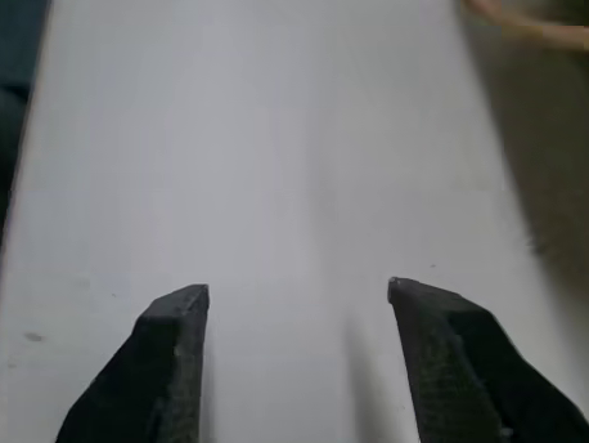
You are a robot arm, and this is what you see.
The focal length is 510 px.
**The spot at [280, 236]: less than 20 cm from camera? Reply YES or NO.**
YES

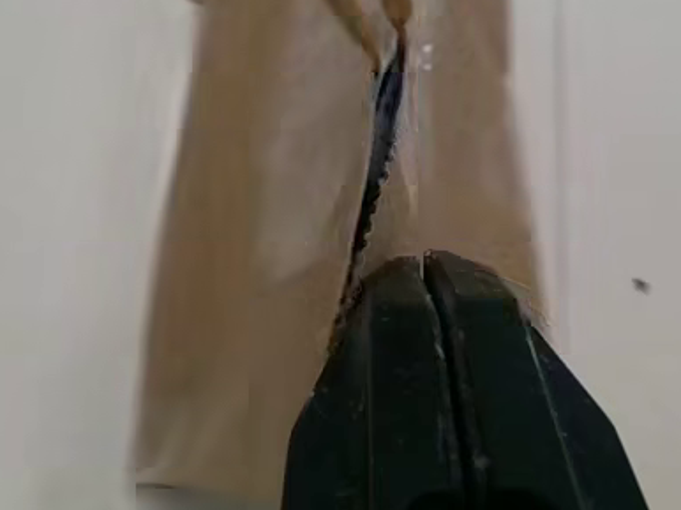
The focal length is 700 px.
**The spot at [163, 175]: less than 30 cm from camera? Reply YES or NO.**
YES

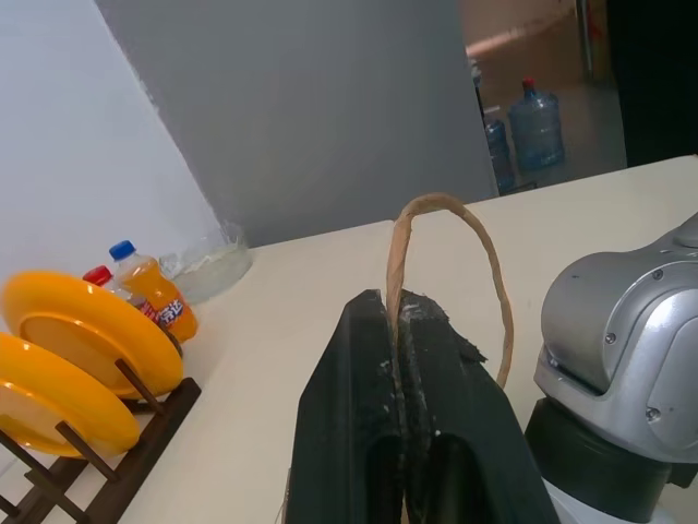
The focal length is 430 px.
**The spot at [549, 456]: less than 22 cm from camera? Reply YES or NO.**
YES

